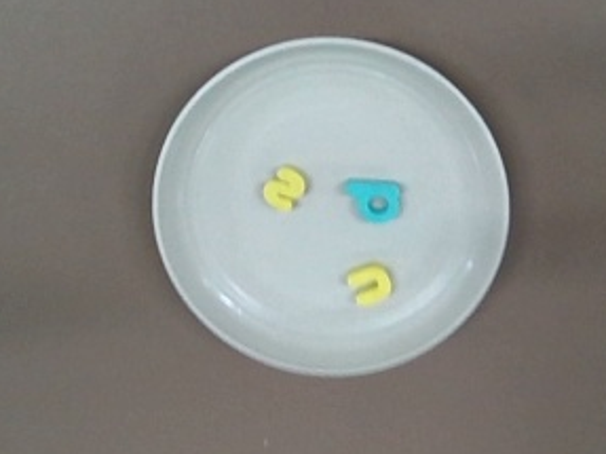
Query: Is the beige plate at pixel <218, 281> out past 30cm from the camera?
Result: Yep
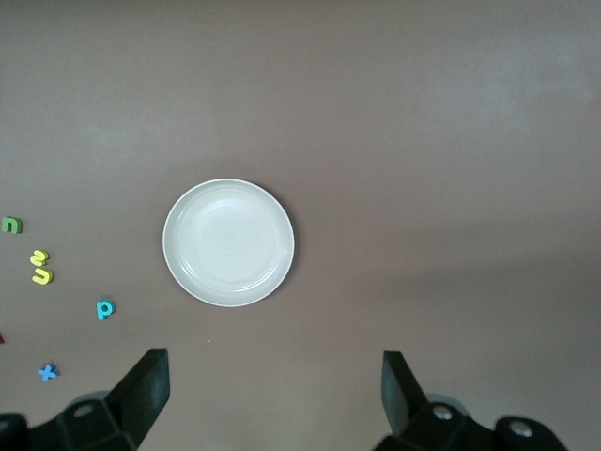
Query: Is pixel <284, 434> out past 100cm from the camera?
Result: Nope
